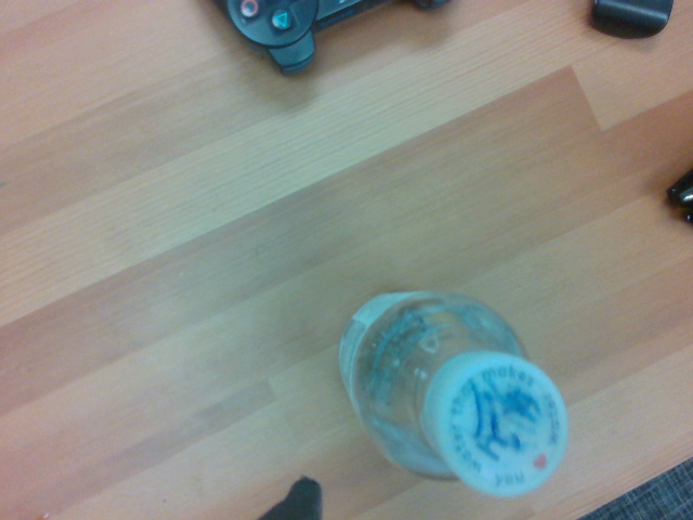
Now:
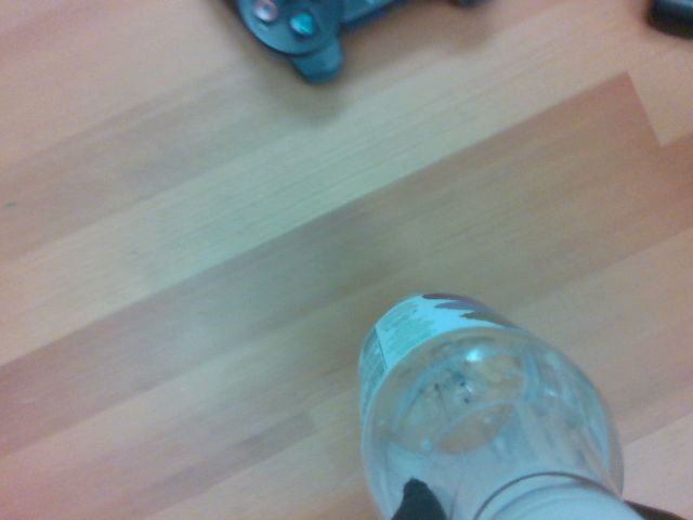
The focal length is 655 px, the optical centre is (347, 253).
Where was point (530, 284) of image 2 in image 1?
[477, 256]
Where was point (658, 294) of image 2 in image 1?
[596, 264]
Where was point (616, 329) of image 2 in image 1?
[558, 297]
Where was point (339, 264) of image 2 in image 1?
[300, 240]
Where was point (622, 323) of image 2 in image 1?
[563, 291]
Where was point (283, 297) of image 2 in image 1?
[248, 271]
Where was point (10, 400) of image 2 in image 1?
out of view
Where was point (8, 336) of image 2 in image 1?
out of view
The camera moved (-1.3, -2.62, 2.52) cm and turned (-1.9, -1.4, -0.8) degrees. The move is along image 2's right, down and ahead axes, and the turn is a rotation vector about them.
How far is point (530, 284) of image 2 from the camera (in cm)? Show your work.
Same point in image 1: (477, 256)
Lens distortion: small
With the camera's turn undone = (477, 256) rotated by (1.9, 1.4, 0.8) degrees = (494, 236)
Shift in y = 236 - 284 = -48 px
Pixels from centre = 236 - 253 = -17 px
Depth = (focal length * move down - pixels from centre * move ahead) / shift = (655 * (-2.62) - (-17) * 2.52) / (-48) = (-1716.1 - (-42.84)) / (-48) = -1673.26 / (-48) = 34.9 cm
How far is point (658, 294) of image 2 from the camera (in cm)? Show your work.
Same point in image 1: (596, 264)
Lens distortion: small
With the camera's turn undone = (596, 264) rotated by (1.9, 1.4, 0.8) degrees = (614, 246)
Shift in y = 246 - 294 = -48 px
Pixels from centre = 246 - 253 = -7 px
Depth = (focal length * move down - pixels from centre * move ahead) / shift = (655 * (-2.62) - (-7) * 2.52) / (-48) = (-1716.1 - (-17.64)) / (-48) = -1698.46 / (-48) = 35.4 cm
